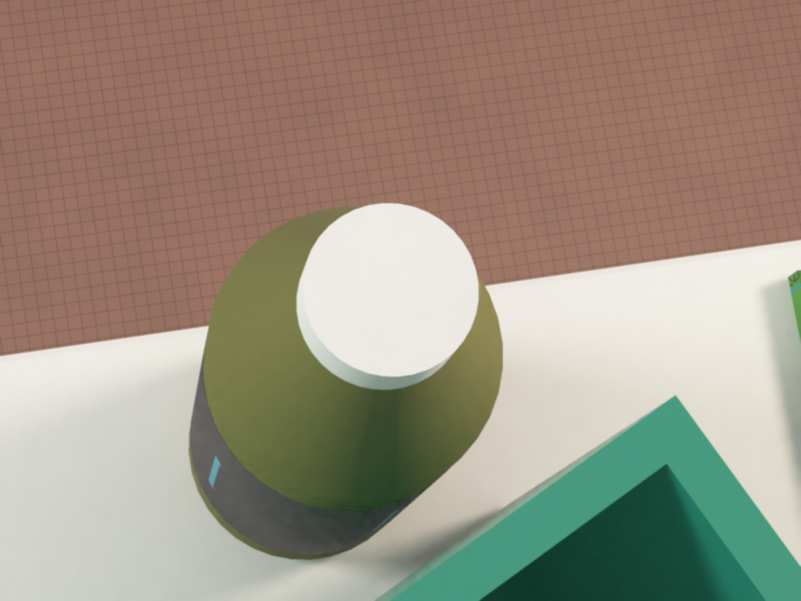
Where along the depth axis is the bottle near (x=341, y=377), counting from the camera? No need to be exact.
~35 cm.

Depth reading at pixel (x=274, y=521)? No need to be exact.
~45 cm.

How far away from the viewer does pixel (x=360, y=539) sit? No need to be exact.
~49 cm.

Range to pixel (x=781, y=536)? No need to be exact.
~53 cm.

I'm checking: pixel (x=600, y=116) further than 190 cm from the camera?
Nope.

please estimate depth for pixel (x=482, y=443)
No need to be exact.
~53 cm.

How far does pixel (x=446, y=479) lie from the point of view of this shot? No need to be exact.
~52 cm.

